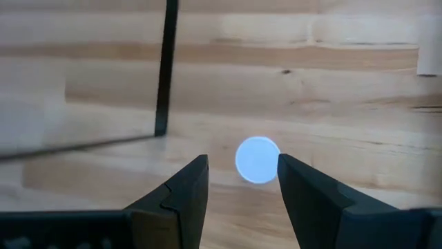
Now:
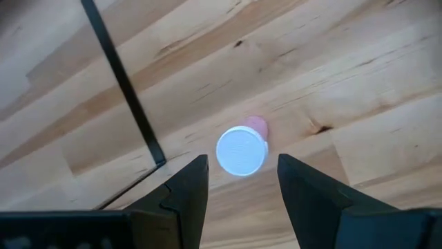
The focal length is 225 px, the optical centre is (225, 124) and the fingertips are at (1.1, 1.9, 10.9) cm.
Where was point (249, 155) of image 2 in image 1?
[263, 167]
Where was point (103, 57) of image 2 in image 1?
[162, 15]
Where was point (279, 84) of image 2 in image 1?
[301, 122]
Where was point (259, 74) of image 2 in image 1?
[289, 105]
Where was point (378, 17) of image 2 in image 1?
[400, 113]
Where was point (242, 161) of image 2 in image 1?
[255, 169]
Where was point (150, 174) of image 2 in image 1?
[143, 138]
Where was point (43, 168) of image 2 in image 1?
[37, 78]
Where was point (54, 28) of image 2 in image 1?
out of view
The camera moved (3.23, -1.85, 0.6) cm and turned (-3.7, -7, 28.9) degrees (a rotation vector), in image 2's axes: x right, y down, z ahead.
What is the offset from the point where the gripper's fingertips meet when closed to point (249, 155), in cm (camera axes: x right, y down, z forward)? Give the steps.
Match in image 1: (263, 167)
Lens distortion: small
Corrected for the turn = (263, 167) rotated by (3.7, 7, -28.9) degrees = (304, 123)
Parallax in x = 304 − 249 = 55 px
Pixels from centre = 304 − 225 = 79 px
Depth = (focal length × move right − pixels from centre × move ahead) ÷ parallax = (225 × 3.23 − 79 × 0.6) ÷ 55 = (726.75 − 47.4) ÷ 55 = 679.35 ÷ 55 = 12.4 cm
Right of the camera = (x − centre x) × depth ÷ focal length = (249 − 225) × 12.4 ÷ 225 = 1.3 cm
Down from the camera = (y − centre y) × depth ÷ focal length = (155 − 124) × 12.4 ÷ 225 = 1.7 cm
Offset = (right, down, depth) − fingertips = (1.3, 1.7, 12.4) − (1.1, 1.9, 10.9) = (0.2, -0.2, 1.5) cm
Between the fingers? maybe
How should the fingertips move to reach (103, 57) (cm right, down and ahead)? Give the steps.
Match in image 1: (162, 15)
Lens distortion: small
Corrected for the turn = (162, 15) rotated by (3.7, 7, -28.9) degrees = (141, 39)
Parallax in x = 141 − 103 = 38 px
Pixels from centre = 141 − 225 = -84 px
Depth = (focal length × move right − pixels from centre × move ahead) ÷ parallax = (225 × 3.23 − (-84) × 0.6) ÷ 38 = (726.75 − (-50.4)) ÷ 38 = 777.15 ÷ 38 = 20.5 cm
Right of the camera ≈ -11.3 cm
Down from the camera ≈ -6.2 cm
Offset = (right, down, depth) − fingertips = (-11.3, -6.2, 20.5) − (1.1, 1.9, 10.9) = (-12.4, -8.1, 9.6) cm
Between the fingers? no
